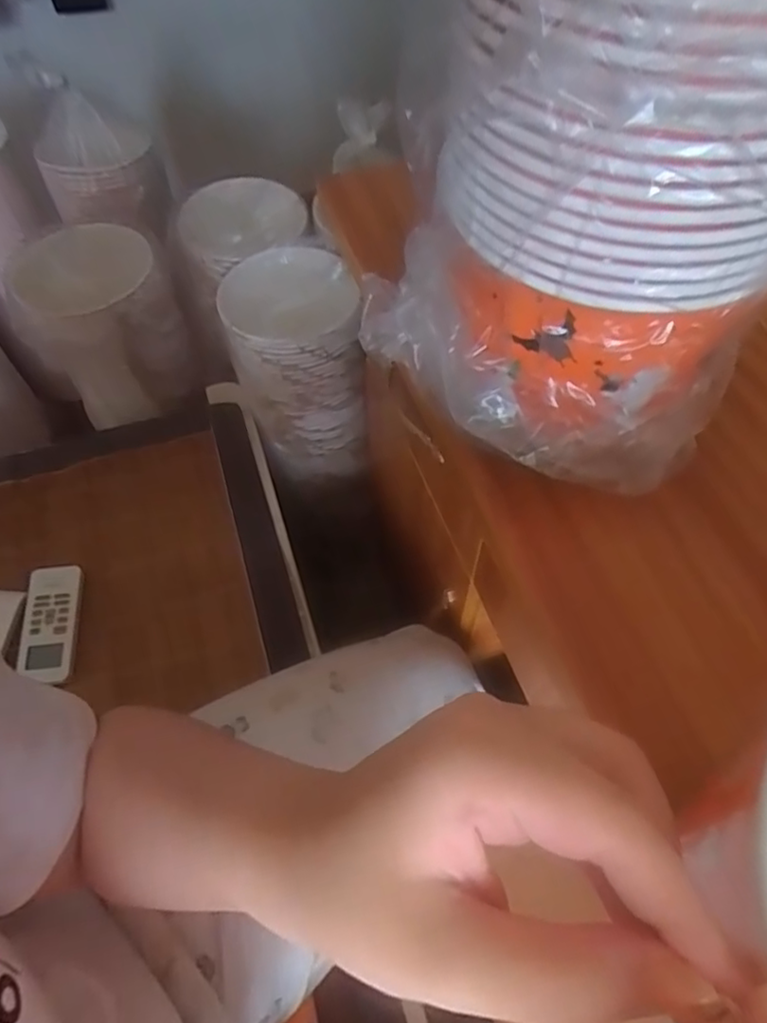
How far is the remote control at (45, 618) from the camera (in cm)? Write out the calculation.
Opposite edges: (59, 566), (44, 682)
Actual size parallel to the image plane ≈ 12.8 cm
Size in the image = √((59 − 44)² + (682 − 566)²) = 117 px
Focal length ≈ 620 px
Distance = focal length × actual size / size in the image = 620 × 12.8 / 117 = 67.8 cm
